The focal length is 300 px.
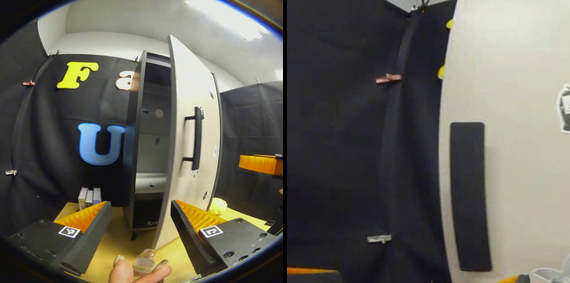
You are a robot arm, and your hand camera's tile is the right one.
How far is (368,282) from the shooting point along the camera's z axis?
3.269ft

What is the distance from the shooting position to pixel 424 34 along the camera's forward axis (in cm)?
118.7

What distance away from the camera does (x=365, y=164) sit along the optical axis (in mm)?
1063

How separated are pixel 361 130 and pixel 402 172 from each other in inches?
9.00

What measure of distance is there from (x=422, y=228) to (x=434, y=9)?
3.264ft

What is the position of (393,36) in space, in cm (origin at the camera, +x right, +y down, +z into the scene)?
(-20.1, -49.8, 122.8)

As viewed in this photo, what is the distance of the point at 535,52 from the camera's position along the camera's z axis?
0.871ft

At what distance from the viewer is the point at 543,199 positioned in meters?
0.246

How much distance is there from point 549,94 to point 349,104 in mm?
918

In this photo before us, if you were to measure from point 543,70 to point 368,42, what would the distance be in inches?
40.21

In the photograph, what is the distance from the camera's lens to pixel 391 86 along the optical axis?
1.170 metres

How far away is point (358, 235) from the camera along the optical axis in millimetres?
1001

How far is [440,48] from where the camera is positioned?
3.615ft

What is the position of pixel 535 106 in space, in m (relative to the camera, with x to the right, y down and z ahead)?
(0.100, -0.037, 0.258)

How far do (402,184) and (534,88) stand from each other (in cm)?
86.6

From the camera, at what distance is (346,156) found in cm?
102.9

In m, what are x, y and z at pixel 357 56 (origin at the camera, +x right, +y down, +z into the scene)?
(-0.319, -0.352, 1.093)

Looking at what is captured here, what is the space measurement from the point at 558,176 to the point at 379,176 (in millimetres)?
907
